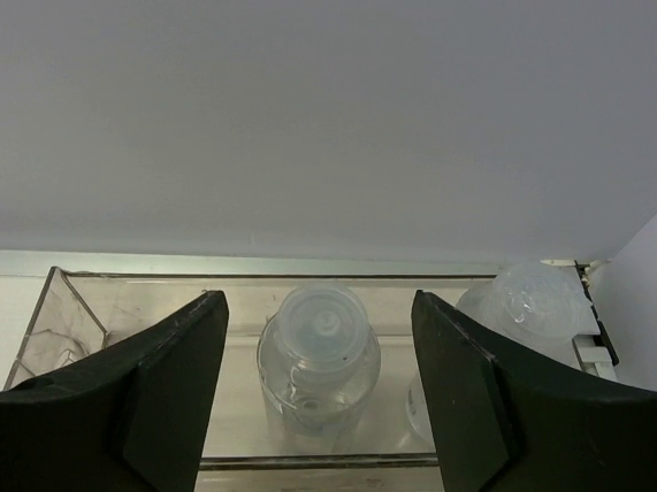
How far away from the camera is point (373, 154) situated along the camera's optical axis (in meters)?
0.235

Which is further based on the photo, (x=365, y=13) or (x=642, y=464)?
(x=365, y=13)

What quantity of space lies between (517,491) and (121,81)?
0.678 feet

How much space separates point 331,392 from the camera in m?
0.139

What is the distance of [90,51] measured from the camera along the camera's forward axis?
18.4cm

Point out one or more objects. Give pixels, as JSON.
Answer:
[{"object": "clear white-capped bottle", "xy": [319, 368]}, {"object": "clear organizer", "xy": [77, 314]}]

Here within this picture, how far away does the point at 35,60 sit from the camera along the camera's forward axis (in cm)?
18.7

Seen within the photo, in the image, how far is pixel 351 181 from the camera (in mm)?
251

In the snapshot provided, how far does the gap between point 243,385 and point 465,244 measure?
6.51 inches

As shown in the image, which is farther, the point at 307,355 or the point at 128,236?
the point at 128,236

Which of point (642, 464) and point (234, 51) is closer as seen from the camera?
point (642, 464)

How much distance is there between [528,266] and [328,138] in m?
0.118

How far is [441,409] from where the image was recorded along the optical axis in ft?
0.378

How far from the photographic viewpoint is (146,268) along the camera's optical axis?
0.281 m

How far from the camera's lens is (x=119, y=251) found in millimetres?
290

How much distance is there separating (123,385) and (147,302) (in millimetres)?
188

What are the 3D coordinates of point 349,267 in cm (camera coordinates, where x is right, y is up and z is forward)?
(1.3, -1.3, 29.2)

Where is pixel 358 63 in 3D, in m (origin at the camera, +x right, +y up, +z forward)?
(0.013, 0.078, 0.192)
